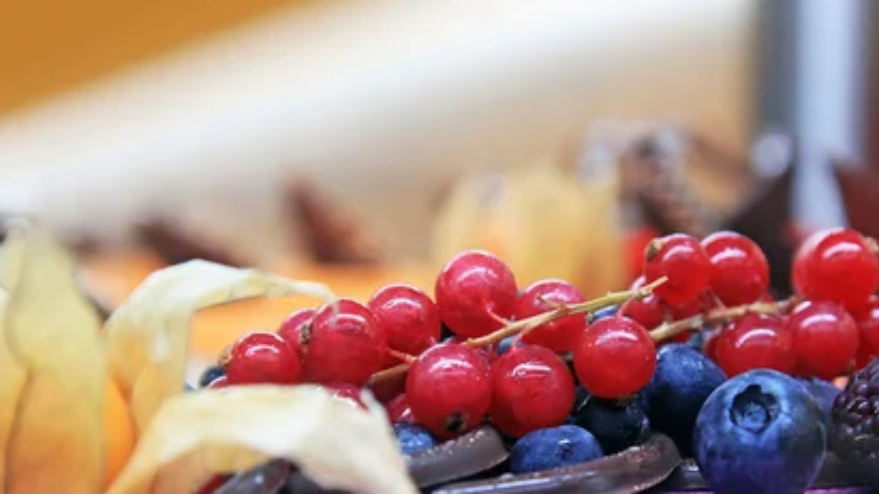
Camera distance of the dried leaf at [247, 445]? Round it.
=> Estimated at 22 cm.
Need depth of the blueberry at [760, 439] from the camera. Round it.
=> It's 24 cm away.
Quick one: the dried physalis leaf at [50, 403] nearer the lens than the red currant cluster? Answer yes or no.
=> yes
